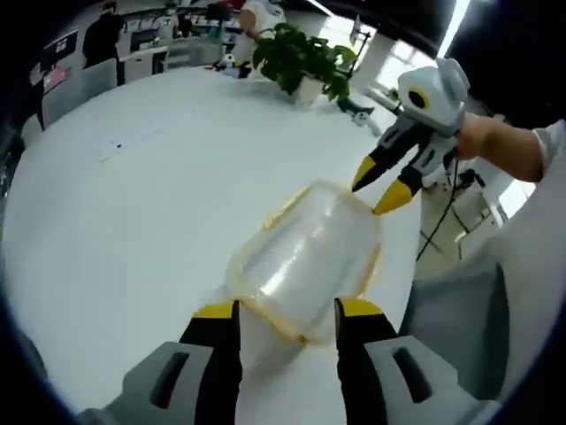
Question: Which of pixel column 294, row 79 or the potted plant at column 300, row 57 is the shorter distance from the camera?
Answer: potted plant at column 300, row 57

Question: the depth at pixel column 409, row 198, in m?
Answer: 0.170

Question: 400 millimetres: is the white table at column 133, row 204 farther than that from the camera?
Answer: No.

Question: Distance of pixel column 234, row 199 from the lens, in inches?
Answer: 10.4

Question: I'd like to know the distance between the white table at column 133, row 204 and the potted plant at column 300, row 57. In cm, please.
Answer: 56.0

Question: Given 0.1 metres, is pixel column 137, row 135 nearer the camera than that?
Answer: No.

